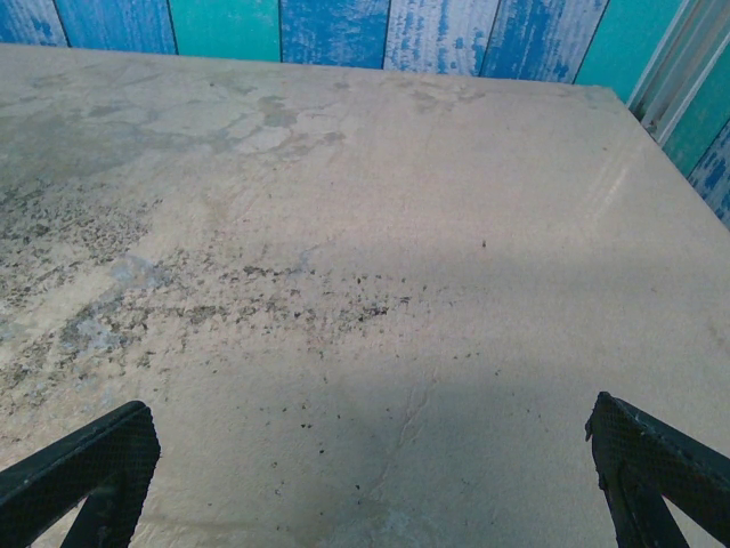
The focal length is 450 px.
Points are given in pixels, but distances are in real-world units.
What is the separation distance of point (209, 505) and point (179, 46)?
396 millimetres

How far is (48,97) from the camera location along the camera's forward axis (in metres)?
0.329

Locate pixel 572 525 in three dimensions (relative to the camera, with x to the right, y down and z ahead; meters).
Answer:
(0.077, 0.095, 0.165)

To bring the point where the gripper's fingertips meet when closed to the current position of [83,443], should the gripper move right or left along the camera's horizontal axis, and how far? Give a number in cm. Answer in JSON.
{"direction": "left", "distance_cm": 4.8}

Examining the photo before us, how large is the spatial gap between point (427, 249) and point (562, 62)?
0.294 m

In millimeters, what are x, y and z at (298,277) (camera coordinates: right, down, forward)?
(-35, 3, 234)

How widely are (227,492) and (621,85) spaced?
49.1cm

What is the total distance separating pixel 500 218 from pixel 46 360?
0.251 meters

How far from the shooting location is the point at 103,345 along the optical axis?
0.197 m

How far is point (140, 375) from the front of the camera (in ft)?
0.622

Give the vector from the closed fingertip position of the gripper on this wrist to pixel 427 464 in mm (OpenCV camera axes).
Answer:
(23, 43, 80)

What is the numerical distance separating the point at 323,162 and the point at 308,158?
11 millimetres

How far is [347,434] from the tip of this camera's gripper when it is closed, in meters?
0.092

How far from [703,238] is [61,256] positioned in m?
0.382

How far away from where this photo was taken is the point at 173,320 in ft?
0.687

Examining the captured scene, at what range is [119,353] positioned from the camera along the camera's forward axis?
0.641 feet

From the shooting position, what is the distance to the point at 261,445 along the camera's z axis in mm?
175

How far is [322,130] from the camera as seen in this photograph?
33.0cm

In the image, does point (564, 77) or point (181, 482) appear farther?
point (564, 77)

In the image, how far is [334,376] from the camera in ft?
0.648

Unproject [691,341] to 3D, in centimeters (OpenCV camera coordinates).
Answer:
(16.9, 3.6, 22.8)

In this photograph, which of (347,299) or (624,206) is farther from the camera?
(624,206)

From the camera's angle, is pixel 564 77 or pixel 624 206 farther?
pixel 564 77

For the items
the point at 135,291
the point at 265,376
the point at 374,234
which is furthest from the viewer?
the point at 374,234

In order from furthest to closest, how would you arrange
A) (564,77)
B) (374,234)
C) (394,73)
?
1. (564,77)
2. (394,73)
3. (374,234)

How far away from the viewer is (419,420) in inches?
7.37

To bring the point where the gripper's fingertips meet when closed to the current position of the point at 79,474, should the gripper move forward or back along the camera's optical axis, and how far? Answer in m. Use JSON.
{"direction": "back", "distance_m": 0.024}
